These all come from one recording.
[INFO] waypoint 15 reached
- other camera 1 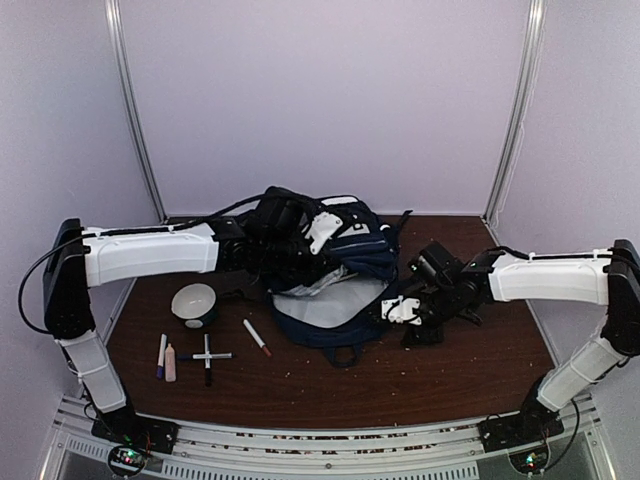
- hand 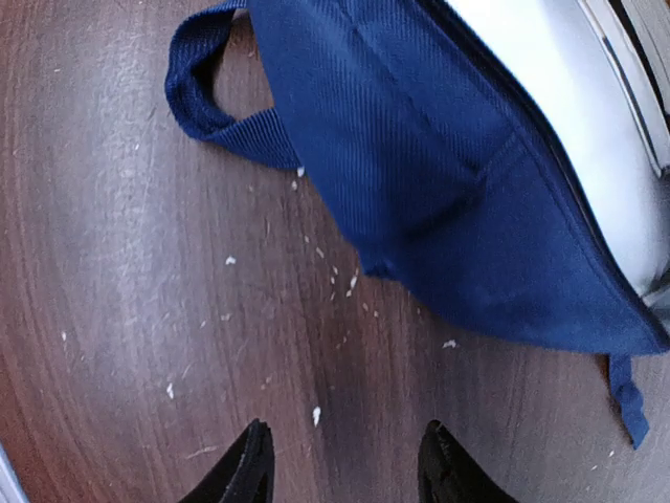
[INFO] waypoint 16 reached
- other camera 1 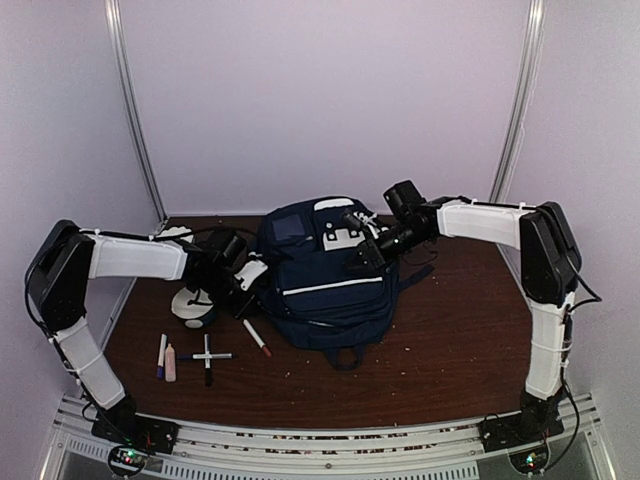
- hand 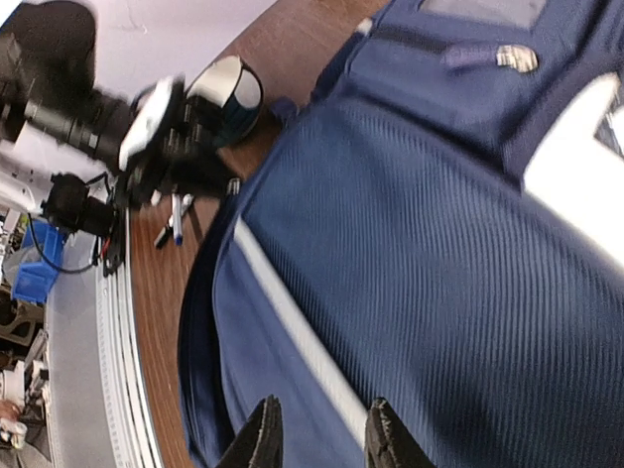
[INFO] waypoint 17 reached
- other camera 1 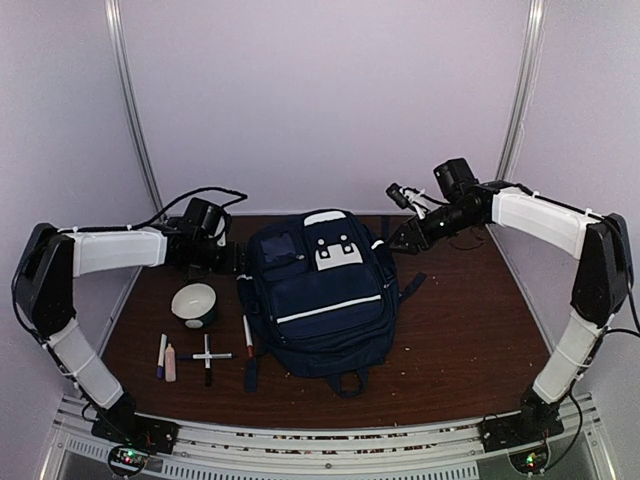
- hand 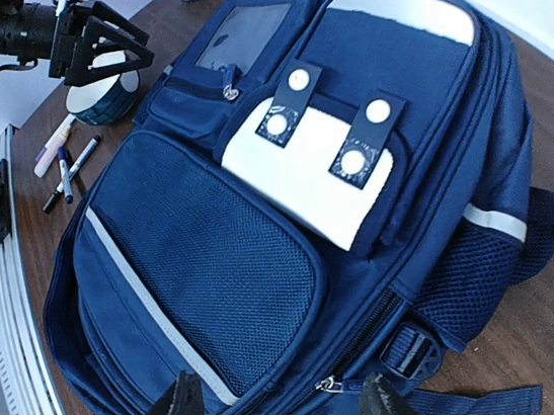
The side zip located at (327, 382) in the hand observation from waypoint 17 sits 183mm from the camera.
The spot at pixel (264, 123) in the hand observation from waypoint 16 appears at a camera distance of 368mm.
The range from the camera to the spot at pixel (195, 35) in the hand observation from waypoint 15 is 119mm.
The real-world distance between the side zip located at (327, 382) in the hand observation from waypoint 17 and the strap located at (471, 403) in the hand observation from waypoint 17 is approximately 127mm.
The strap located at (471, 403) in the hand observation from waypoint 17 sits 202mm from the camera.
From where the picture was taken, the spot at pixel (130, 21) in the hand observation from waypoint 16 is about 461mm away.
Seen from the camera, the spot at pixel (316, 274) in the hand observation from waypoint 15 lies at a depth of 142mm.
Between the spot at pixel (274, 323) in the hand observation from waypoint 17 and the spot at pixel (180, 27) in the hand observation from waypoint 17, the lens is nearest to the spot at pixel (274, 323) in the hand observation from waypoint 17.
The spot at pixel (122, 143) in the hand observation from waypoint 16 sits 206mm from the camera.
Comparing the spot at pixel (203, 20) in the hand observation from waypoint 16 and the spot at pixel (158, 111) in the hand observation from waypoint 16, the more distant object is the spot at pixel (203, 20) in the hand observation from waypoint 16.
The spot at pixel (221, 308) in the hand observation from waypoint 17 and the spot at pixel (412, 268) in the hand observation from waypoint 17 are 115mm apart.
